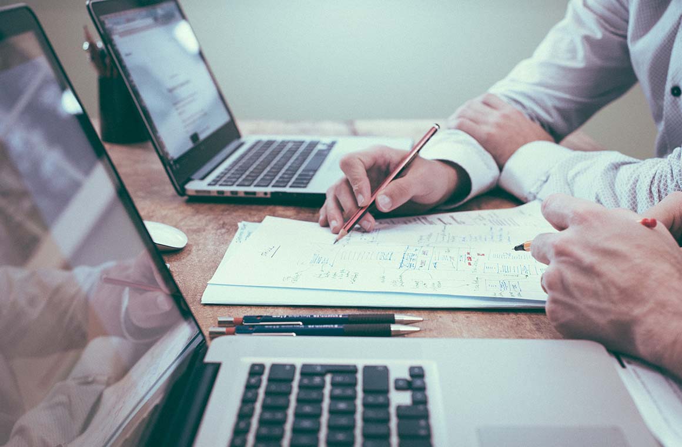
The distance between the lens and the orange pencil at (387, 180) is 0.629 m.
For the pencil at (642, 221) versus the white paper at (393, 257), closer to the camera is the pencil.
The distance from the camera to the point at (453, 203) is 0.685 m.
